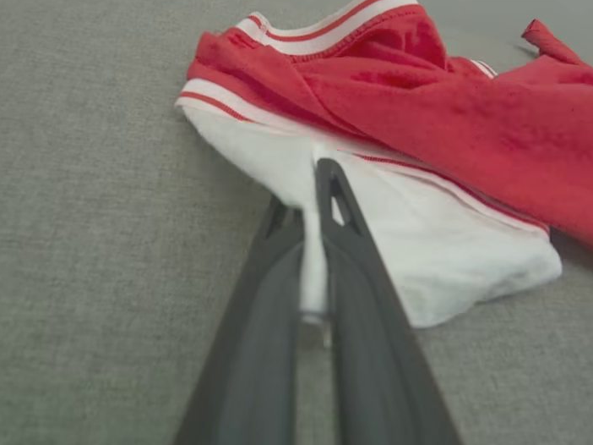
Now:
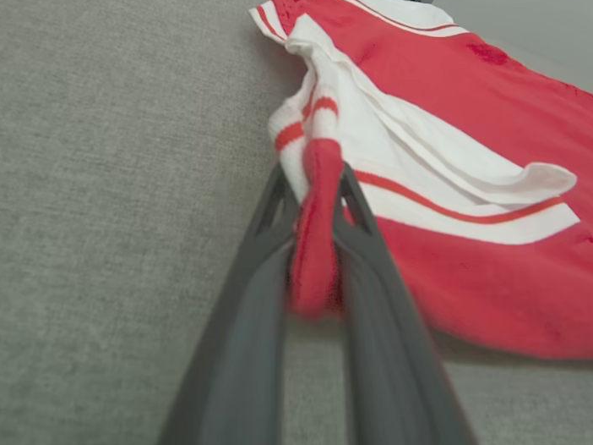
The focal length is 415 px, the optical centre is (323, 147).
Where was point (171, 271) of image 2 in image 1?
[90, 360]
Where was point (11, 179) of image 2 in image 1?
out of view
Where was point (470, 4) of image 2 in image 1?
out of view
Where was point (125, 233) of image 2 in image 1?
[38, 321]
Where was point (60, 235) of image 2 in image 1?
out of view
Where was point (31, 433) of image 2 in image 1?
out of view
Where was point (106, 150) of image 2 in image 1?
[22, 222]
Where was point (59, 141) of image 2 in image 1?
out of view
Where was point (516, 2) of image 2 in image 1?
out of view
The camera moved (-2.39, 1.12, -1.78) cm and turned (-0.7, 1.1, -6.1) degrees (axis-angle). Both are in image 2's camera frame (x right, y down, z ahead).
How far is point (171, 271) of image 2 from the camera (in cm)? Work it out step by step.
Same point in image 1: (90, 360)
Lens distortion: small
Corrected for the turn = (90, 360) rotated by (0.7, -1.1, 6.1) degrees = (60, 330)
Disparity in x = 60 - 171 = -111 px
Pixels from centre = 60 - 323 = -263 px
Depth = (focal length · move right - pixels from centre · move ahead) / disparity = (415 · (-2.39) - (-263) · (-1.78)) / (-111) = (-991.85 - 468.14) / (-111) = -1459.99 / (-111) = 13.2 cm
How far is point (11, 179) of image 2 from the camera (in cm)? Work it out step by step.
Same point in image 1: out of view, so can't triangulate
Estimated depth ≈ 12.7 cm
